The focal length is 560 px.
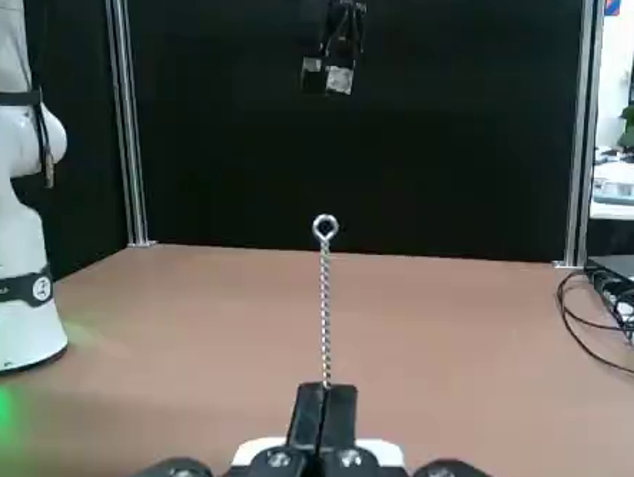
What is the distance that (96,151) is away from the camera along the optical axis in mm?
1411

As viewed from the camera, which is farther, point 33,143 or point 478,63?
point 478,63

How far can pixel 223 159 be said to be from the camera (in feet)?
4.862

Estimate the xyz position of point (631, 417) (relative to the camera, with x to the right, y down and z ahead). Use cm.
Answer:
(42.3, 24.1, 71.7)

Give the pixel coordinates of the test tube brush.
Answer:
(325, 301)

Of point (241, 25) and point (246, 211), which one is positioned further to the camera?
point (246, 211)

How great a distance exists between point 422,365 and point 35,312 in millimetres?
609

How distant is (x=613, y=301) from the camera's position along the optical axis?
1.092m

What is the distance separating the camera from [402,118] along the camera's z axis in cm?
133.5

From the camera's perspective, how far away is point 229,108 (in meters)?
1.441

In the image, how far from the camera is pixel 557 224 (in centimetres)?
130.6

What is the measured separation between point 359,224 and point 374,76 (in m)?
0.372

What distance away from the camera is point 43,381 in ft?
2.826

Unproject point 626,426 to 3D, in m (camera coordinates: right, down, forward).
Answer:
(0.405, 0.246, 0.701)

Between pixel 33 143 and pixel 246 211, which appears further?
pixel 246 211

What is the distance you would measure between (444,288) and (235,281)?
46.7 cm

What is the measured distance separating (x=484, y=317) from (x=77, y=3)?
1145 millimetres

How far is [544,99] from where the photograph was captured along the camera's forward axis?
4.058ft
